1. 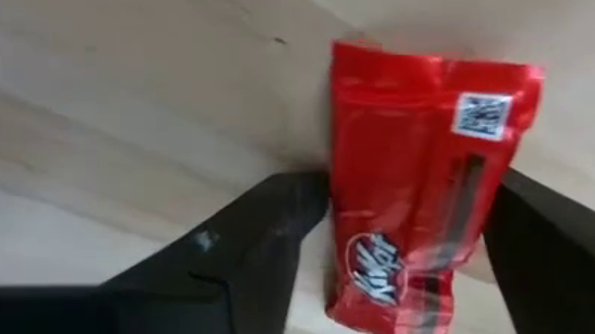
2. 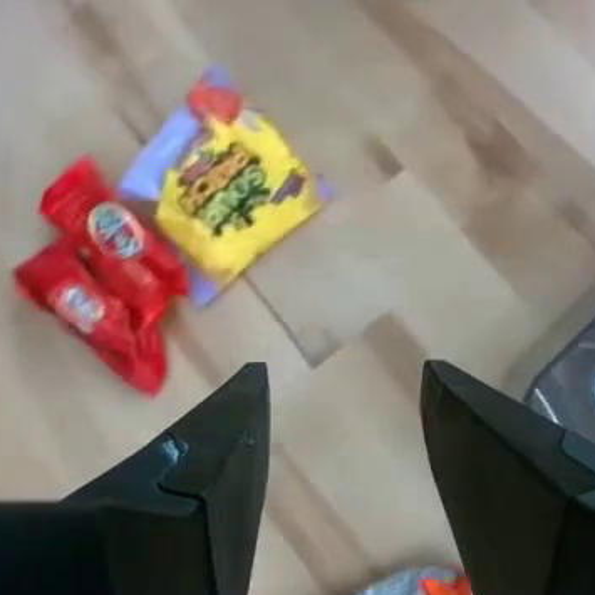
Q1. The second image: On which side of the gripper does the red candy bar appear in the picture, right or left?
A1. Left

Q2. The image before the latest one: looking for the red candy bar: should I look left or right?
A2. Right

